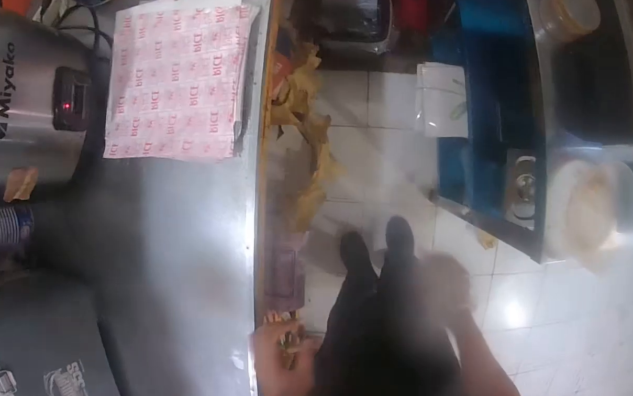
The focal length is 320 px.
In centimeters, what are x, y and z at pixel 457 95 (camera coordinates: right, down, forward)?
(48.9, -34.8, 99.4)

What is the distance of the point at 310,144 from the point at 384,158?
1.162 ft

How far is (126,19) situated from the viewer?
47.1 cm

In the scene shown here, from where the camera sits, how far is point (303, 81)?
39.40 inches

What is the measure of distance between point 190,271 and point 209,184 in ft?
0.549

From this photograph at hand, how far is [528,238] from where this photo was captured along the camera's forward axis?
0.454m

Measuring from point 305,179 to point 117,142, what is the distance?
638mm

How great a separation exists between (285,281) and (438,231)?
67.5 centimetres

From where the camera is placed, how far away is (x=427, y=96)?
3.511ft

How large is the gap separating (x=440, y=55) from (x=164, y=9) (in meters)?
0.970

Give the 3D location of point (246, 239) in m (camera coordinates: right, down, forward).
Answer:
(-0.111, 0.067, 0.499)

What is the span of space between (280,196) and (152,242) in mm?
550

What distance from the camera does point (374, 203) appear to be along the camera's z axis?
1.261 meters

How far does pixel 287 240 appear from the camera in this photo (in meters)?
0.937

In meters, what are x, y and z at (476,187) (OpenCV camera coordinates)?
(0.401, -0.020, 0.733)

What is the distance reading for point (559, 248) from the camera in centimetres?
41.1

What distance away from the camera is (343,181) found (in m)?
1.278

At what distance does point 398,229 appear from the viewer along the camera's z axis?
1.239 metres
